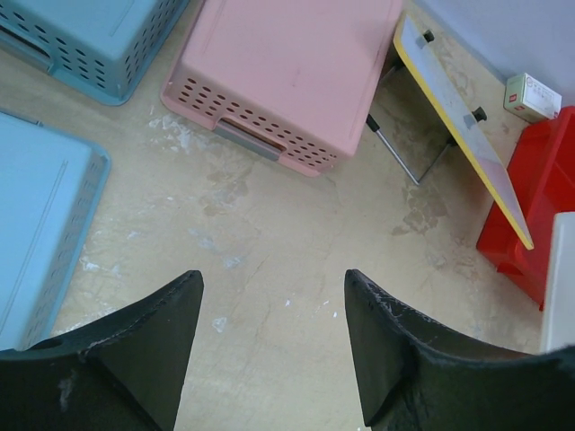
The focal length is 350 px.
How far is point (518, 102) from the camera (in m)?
0.585
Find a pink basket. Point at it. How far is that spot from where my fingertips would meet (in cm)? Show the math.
Where the fingertips would meet: pixel (272, 277), depth: about 14.8 cm
Pink basket: pixel (278, 75), depth: about 32.9 cm
Forward = object depth - fingertip depth = 32.9 - 14.8 = 18.1 cm
Right of the fingertips: about -0.4 cm
Down from the fingertips: about -16.0 cm
Total distance = sqrt(forward^2 + right^2 + down^2) = sqrt(18.1^2 + (-0.4)^2 + (-16.0)^2) = 24.2 cm
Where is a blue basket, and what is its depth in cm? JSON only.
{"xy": [55, 172], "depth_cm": 25.2}
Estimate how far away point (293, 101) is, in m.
0.336
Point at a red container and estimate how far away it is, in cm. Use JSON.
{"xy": [542, 165], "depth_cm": 53.9}
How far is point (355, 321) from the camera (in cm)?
12.5
